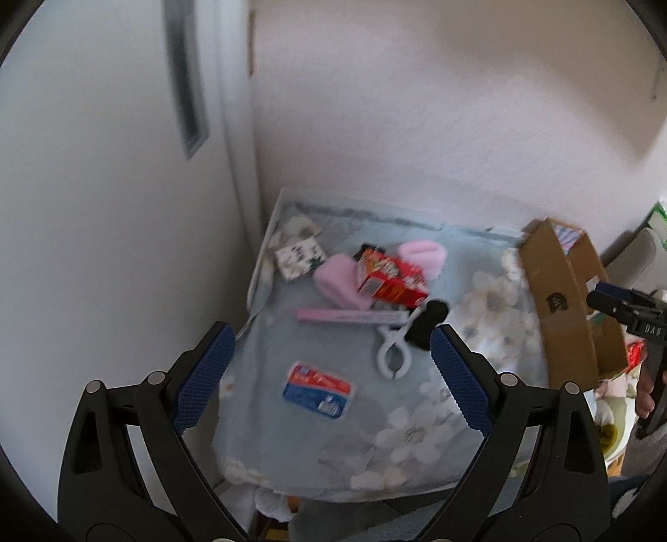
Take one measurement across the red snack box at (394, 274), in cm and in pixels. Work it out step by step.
Actual size ≈ 5.3 cm
Edges: (384, 300), (400, 260)
Size in pixels = √((400 − 384)² + (300 − 260)²) = 43 px
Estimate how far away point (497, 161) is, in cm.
28.0
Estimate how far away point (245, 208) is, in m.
0.36
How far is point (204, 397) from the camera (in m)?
0.07
